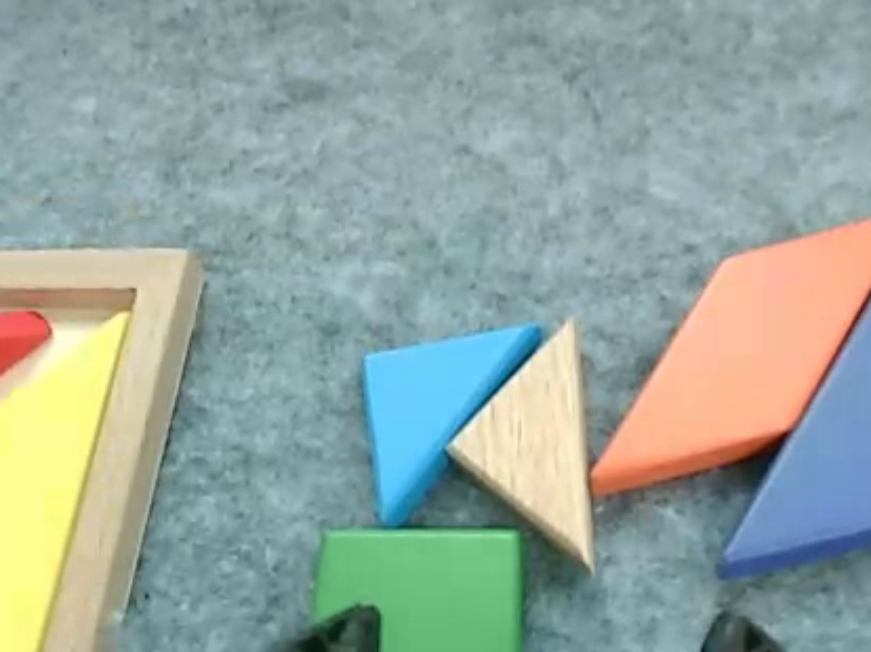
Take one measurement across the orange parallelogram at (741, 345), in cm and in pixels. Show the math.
Real size ≈ 2.5 cm
Endpoints: (688, 313), (813, 390)
Size in the image = √((813 - 688)² + (390 - 313)²) = 147 px
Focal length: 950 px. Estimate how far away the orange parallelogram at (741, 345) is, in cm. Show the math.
Depth = focal length × real size / size in the image = 950 × 2.5 / 147 = 16.2 cm
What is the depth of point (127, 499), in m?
0.18
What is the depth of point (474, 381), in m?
0.17
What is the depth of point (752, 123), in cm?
19.1
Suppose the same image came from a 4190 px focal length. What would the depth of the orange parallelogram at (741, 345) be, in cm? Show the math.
Depth = focal length × real size / size in the image = 4190 × 2.5 / 147 = 71.3 cm
